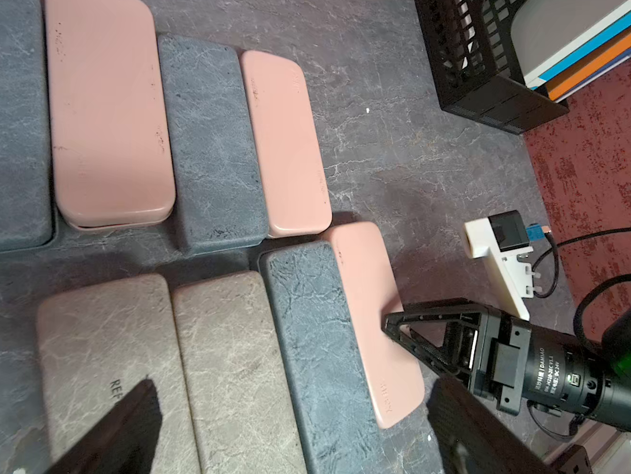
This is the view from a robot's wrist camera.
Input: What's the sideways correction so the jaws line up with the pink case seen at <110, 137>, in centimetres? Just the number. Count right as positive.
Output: -12.1
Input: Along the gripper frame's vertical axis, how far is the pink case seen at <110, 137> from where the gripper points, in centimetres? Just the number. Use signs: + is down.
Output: -3.3
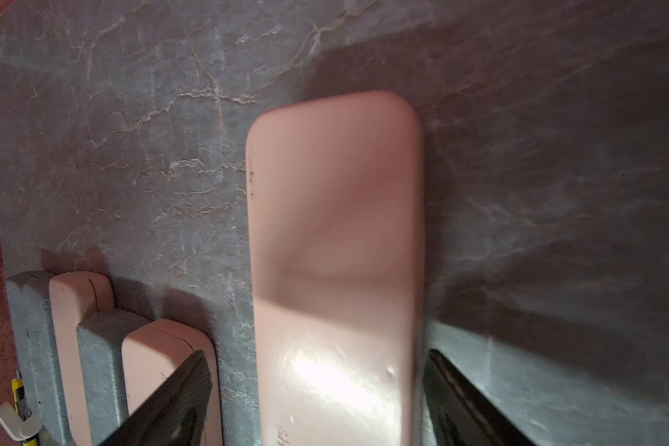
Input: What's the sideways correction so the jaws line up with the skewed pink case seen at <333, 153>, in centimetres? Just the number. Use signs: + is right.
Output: 0.6
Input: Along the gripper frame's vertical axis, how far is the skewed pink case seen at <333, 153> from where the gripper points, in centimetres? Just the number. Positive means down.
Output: -6.4
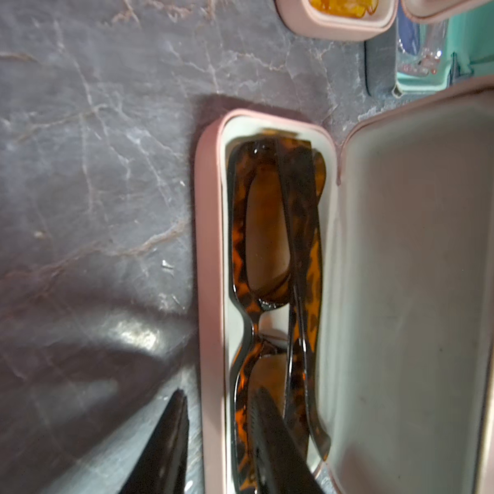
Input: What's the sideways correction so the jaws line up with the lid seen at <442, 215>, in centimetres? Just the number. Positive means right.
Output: 6.6
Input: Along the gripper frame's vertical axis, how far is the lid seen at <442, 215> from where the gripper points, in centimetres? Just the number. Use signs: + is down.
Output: -5.8
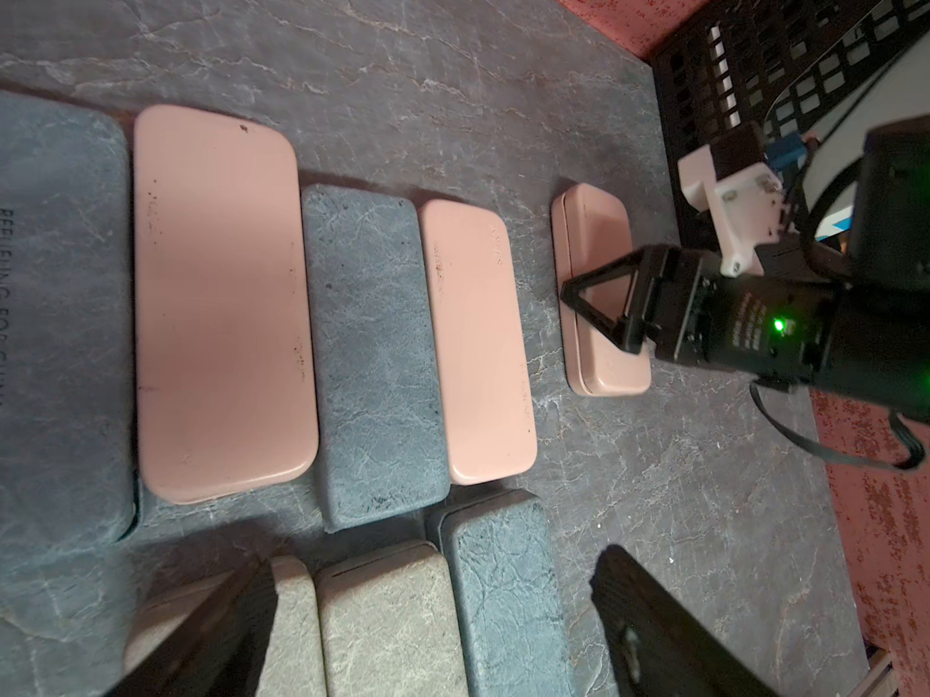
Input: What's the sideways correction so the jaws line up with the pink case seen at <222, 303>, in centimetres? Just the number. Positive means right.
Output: -9.4
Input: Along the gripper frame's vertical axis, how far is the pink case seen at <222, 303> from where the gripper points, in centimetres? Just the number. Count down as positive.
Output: -2.6
